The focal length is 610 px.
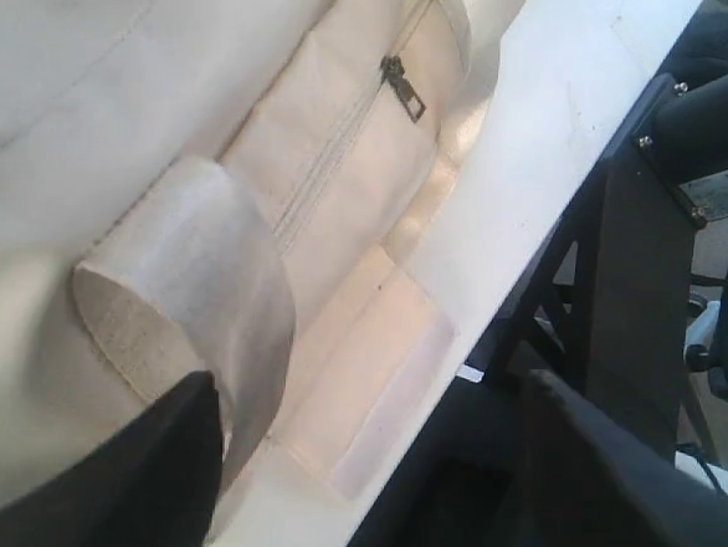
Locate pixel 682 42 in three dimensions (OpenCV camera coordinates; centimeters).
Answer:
(28.4, -20.6, 54.5)

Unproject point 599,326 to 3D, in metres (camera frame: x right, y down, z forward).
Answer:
(0.185, 0.041, 0.485)

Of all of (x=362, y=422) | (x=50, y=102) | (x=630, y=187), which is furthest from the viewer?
(x=630, y=187)

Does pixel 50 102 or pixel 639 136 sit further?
pixel 639 136

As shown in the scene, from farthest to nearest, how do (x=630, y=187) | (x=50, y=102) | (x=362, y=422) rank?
(x=630, y=187), (x=362, y=422), (x=50, y=102)

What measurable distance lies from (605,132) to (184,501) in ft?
1.42

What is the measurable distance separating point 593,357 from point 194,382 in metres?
0.44

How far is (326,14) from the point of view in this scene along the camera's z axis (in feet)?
0.88

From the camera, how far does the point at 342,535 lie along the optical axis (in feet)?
1.01

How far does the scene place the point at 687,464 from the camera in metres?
0.56

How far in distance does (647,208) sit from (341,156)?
29.4 centimetres

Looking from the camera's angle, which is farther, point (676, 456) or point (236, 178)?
point (676, 456)

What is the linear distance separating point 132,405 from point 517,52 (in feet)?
1.13

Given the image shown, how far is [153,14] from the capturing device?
0.23 metres

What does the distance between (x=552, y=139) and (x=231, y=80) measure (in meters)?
0.26

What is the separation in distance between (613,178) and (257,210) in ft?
1.03

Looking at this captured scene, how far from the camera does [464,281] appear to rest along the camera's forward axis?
1.207 feet

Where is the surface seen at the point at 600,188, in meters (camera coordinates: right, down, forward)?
(0.172, -0.062, 0.446)

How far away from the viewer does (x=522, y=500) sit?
0.36 meters

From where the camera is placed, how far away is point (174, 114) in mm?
224

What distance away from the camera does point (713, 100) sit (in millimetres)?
415

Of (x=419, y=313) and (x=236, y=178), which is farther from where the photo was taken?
(x=419, y=313)

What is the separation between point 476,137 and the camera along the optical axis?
36.5 cm
